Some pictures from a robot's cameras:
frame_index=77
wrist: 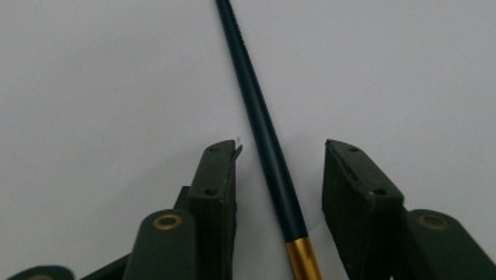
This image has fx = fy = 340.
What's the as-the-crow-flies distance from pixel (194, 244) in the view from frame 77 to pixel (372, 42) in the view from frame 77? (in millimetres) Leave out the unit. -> 110
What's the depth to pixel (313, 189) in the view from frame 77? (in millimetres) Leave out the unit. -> 112
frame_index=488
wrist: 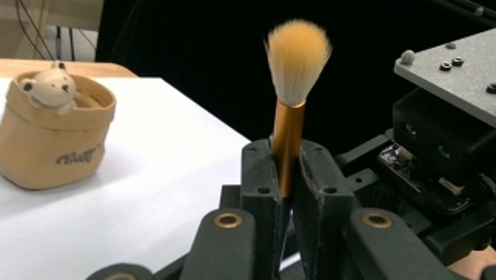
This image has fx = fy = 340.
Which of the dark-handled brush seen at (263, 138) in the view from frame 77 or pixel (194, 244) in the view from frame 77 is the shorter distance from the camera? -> pixel (194, 244) in the view from frame 77
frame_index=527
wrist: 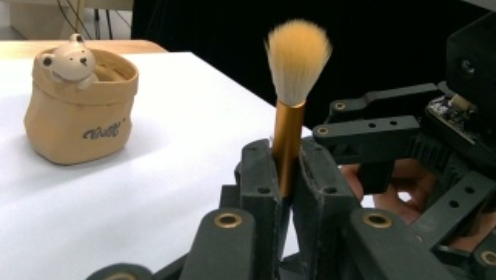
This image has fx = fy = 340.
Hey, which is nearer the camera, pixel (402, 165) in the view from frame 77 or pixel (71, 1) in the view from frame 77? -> pixel (402, 165) in the view from frame 77
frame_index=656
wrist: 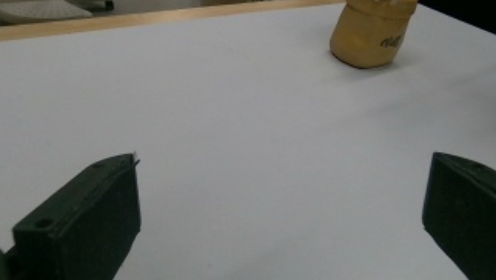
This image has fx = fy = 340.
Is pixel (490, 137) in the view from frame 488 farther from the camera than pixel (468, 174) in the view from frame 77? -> Yes.
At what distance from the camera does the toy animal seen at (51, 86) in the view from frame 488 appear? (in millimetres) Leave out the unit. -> 225
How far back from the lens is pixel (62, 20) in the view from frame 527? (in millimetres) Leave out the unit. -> 1520
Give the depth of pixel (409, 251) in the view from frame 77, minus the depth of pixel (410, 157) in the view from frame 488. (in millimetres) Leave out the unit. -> -116
